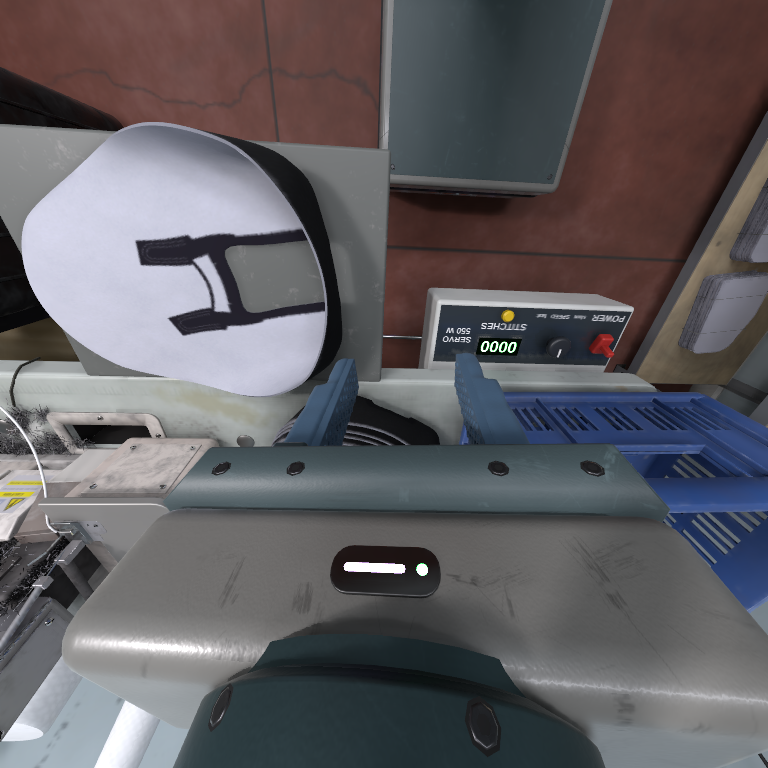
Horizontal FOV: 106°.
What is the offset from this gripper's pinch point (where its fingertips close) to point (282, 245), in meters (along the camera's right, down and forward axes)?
(-0.107, -0.122, 0.102)

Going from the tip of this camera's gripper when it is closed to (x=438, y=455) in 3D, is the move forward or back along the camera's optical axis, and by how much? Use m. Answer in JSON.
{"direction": "back", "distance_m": 0.090}

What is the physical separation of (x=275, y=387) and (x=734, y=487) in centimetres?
40.8

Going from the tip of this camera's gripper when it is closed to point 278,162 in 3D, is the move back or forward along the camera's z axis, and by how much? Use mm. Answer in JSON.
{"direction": "forward", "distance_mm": 38}

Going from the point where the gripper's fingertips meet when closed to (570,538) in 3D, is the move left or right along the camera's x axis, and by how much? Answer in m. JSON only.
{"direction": "right", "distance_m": 0.022}

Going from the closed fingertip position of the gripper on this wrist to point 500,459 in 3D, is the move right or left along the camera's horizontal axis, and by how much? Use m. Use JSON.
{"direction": "right", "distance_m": 0.017}

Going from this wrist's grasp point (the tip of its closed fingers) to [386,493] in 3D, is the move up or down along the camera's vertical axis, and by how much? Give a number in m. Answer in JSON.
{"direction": "down", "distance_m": 0.032}

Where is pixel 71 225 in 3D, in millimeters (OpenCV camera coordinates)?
(-274, -139, 249)

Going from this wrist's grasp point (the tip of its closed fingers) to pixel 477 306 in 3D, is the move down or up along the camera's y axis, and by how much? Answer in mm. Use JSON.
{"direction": "up", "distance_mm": 86}

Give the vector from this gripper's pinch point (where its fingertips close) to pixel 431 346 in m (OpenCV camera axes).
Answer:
(0.050, -0.042, 0.207)

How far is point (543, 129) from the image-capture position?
24.53 inches

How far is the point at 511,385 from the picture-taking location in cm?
35.4

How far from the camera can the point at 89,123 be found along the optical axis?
2.226 ft

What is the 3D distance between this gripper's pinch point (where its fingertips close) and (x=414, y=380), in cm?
18.8

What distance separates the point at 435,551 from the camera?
5.2cm

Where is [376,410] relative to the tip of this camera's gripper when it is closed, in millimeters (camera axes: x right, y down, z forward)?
(-21, 38, 164)

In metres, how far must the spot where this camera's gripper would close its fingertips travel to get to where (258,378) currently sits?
0.218

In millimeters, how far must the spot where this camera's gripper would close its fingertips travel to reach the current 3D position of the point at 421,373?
203

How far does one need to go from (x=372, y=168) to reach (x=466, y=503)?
0.273 metres

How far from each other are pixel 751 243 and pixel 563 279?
1.601 feet
